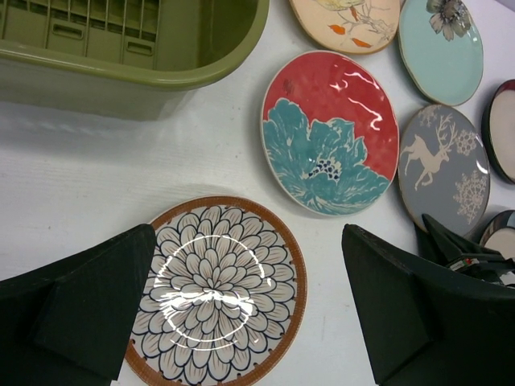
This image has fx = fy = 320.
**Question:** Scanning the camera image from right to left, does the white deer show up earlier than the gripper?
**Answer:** Yes.

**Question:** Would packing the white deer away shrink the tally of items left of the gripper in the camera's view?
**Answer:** No.

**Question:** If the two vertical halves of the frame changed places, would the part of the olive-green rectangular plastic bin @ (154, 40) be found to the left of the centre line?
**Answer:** No.

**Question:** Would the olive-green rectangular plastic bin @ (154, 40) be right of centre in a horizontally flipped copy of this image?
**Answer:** Yes.

